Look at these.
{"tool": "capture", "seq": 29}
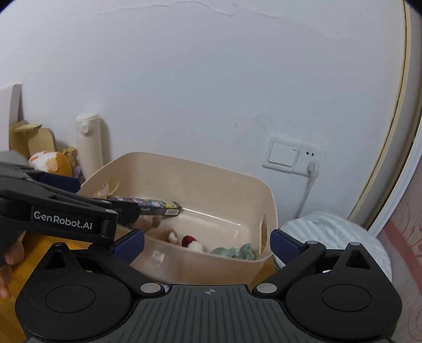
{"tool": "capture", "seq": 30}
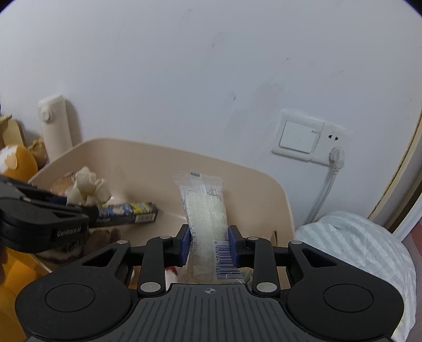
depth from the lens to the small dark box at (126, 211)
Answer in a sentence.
The small dark box at (126, 211) sits about 10 inches away.
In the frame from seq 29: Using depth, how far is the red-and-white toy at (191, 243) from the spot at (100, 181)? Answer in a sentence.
It's about 8 inches.
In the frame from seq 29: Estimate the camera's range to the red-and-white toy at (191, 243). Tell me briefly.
Approximately 12 inches.
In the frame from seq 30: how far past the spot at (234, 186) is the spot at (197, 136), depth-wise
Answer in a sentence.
The spot at (197, 136) is 4 inches farther back.
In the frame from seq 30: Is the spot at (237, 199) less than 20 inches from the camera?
Yes.
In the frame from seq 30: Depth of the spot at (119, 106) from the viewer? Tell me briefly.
About 13 inches from the camera.
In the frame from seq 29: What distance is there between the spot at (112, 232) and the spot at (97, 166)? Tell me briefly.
About 17 inches.
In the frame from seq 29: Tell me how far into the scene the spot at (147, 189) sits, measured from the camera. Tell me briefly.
Looks like 17 inches.
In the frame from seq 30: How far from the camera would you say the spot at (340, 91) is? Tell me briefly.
11 inches.
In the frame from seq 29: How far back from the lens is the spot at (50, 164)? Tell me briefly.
13 inches, roughly.
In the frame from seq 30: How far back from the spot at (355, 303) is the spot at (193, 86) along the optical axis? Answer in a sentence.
The spot at (193, 86) is 10 inches farther back.
